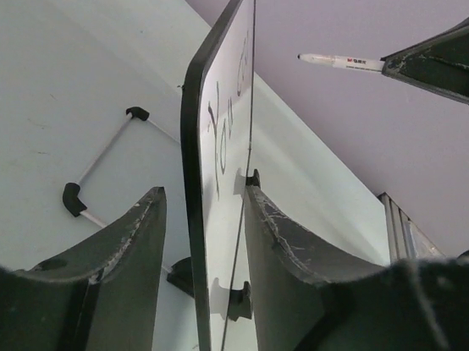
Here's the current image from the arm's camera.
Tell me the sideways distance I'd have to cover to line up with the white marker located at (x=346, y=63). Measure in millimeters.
Right 121 millimeters.
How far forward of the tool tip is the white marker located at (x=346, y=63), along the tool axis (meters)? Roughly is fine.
0.18 meters.
